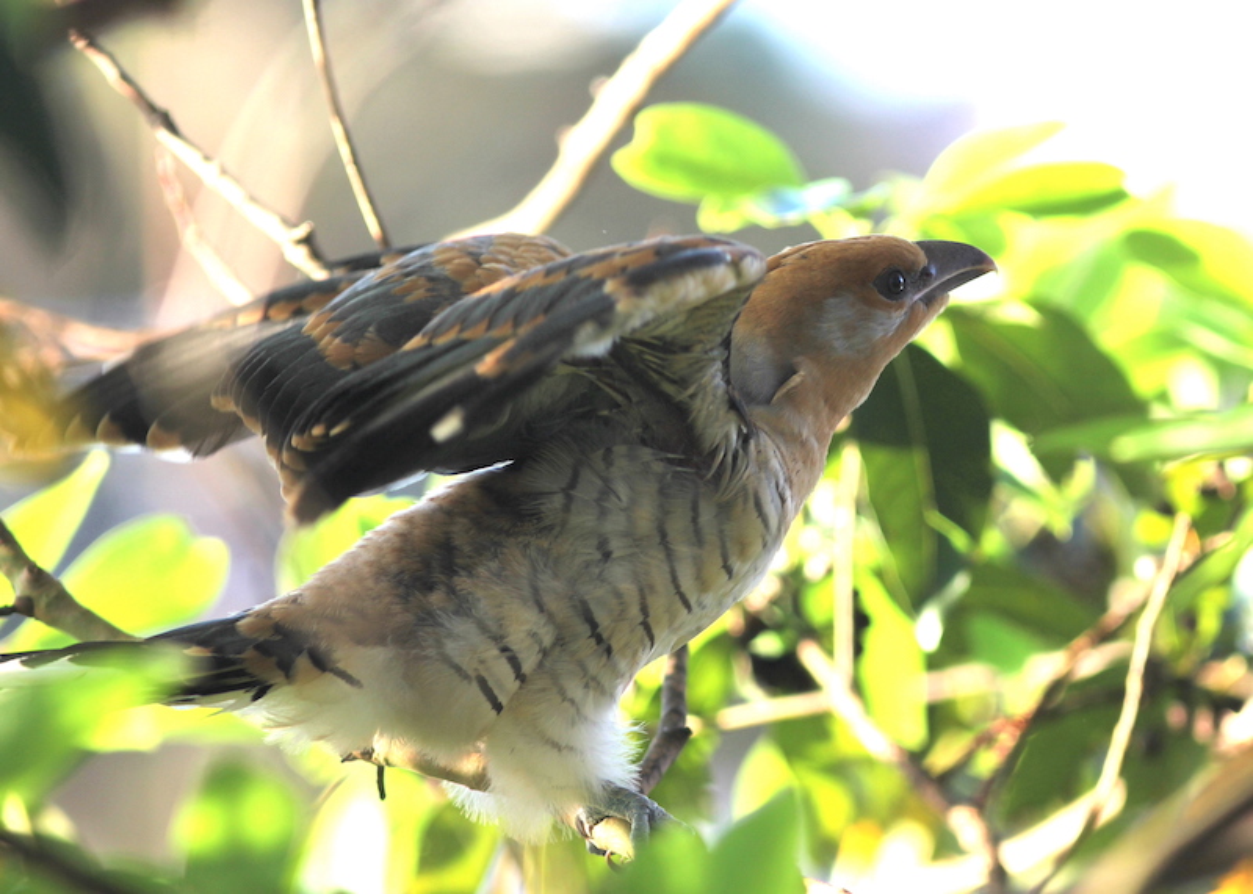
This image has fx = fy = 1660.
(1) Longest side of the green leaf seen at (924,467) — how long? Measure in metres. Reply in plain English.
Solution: About 0.090 metres.
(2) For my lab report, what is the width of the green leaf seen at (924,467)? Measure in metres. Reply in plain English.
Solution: Best guess: 0.047 metres.
